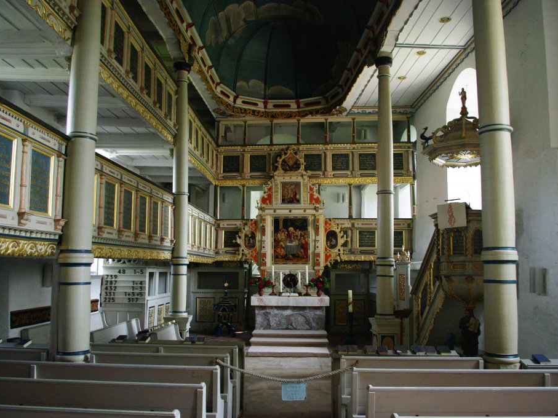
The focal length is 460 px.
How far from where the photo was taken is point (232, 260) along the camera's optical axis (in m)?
16.9

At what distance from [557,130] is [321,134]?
1137 centimetres

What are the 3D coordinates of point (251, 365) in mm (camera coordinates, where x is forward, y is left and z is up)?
(11155, 663, -3824)

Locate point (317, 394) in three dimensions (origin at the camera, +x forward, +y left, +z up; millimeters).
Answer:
(8449, -703, -3435)

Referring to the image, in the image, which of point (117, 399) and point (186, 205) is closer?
point (117, 399)

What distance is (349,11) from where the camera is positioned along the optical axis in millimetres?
13409

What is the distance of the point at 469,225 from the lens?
9.19 metres

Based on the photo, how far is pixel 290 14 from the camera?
50.6 ft

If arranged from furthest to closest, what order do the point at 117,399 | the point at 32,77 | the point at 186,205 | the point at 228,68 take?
1. the point at 228,68
2. the point at 186,205
3. the point at 32,77
4. the point at 117,399

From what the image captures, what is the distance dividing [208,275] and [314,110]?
7717 millimetres

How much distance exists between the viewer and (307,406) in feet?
25.3

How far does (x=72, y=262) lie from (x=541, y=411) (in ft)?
17.5

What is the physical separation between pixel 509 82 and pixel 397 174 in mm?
7141

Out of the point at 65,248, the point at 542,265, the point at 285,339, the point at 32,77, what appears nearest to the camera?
the point at 65,248

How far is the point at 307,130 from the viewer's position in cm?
1963

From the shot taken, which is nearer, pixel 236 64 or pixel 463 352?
pixel 463 352

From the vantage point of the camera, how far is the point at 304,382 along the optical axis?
18.0 feet

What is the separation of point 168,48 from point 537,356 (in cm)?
984

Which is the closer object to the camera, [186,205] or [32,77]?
[32,77]

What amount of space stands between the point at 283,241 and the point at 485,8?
11020 mm

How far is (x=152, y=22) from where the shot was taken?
34.1 ft

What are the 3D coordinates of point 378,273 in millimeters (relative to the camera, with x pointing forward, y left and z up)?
(10843, -2354, -1534)

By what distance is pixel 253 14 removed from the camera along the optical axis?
15.0 metres
